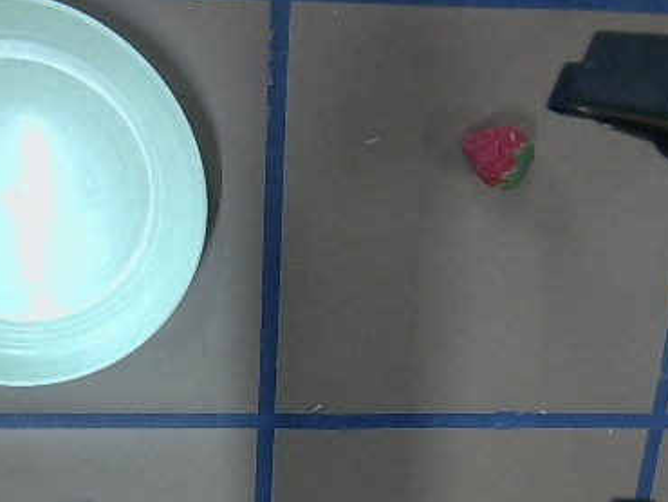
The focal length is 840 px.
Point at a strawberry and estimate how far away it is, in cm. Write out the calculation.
Location: (501, 152)
Opposite edges: (468, 158), (531, 158)
Size in the image = 531 − 468 = 63 px
Real size ≈ 3.2 cm
Distance from the camera = focal length × real size ÷ size in the image = 840 × 3.2 ÷ 63 = 42.7 cm
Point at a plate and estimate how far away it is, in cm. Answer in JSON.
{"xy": [4, 179], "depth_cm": 43.4}
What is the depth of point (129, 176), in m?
0.437
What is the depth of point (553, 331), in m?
0.489
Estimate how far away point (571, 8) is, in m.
0.434
